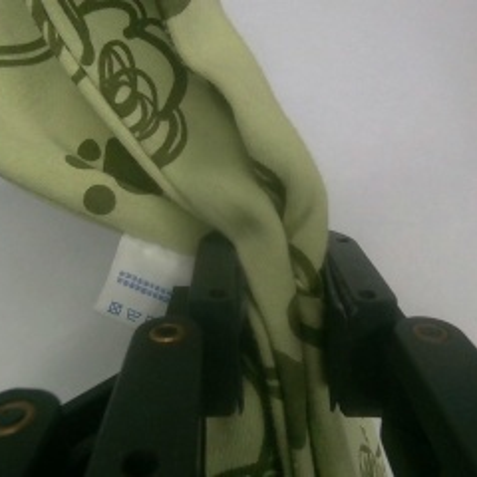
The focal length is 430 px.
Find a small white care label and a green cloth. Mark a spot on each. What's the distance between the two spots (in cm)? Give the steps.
Small white care label: at (152, 269), depth ≈ 11.8 cm
Green cloth: at (102, 96), depth ≈ 9.2 cm
Offset across the image ≈ 4.0 cm
Depth offset = 11.8 − 9.2 = 2.6 cm
Straight-line distance = √(offset across the image² + depth offset²) = √(4.0² + 2.6²) = 4.8 cm
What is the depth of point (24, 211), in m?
0.19
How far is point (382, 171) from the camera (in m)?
0.26
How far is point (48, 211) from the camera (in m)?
0.19
